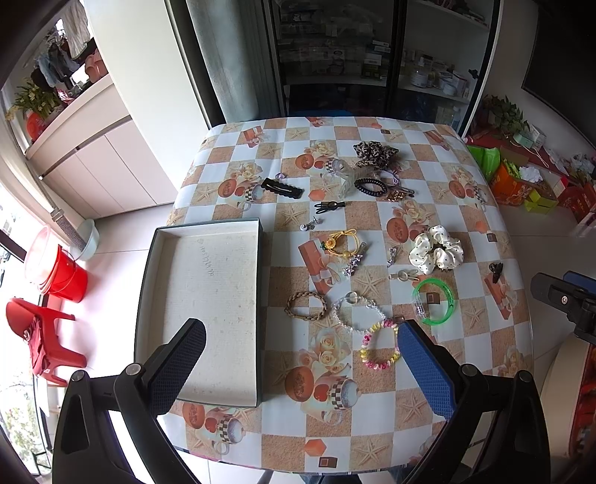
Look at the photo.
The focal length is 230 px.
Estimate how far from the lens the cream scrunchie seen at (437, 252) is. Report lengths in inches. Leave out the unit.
12.9
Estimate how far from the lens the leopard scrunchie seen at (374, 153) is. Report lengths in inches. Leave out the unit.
16.8
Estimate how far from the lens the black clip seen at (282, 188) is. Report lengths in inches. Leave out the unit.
17.3
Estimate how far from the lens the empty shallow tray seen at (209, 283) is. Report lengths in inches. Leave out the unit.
14.0
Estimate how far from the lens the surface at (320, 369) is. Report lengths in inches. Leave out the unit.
11.5
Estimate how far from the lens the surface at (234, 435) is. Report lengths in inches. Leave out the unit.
9.9
